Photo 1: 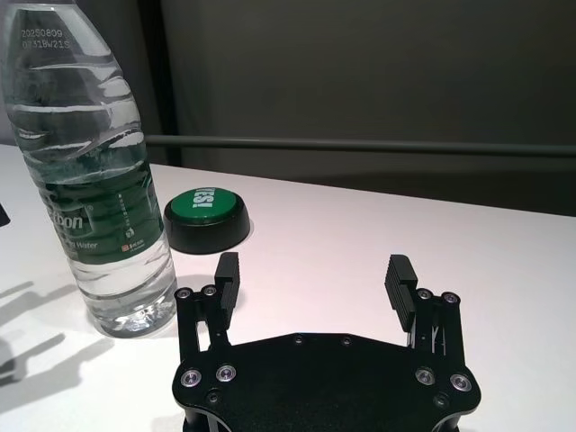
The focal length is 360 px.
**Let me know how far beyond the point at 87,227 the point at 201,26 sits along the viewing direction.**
645mm

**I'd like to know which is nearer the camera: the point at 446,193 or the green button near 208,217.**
the green button near 208,217

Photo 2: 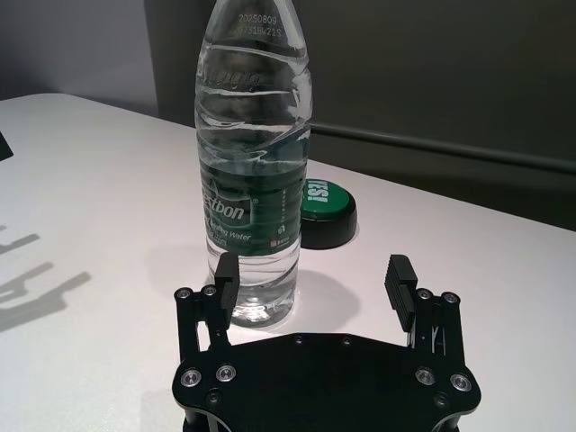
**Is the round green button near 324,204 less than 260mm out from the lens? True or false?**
false

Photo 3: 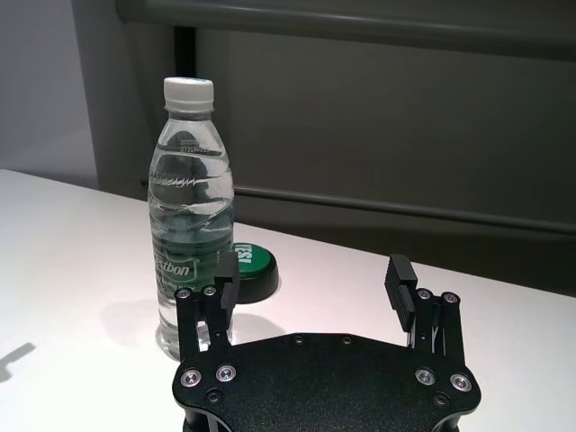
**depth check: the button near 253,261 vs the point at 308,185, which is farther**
the point at 308,185

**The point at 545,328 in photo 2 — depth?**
275mm

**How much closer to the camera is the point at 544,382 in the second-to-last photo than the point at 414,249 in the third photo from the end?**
113mm

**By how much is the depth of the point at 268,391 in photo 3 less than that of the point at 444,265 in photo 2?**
232mm

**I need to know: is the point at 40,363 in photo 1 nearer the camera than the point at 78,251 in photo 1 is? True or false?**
false

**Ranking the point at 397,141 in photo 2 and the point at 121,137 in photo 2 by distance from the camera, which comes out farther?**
the point at 397,141 in photo 2

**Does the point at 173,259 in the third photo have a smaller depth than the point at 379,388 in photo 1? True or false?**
false

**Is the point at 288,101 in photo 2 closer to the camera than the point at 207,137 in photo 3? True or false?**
true

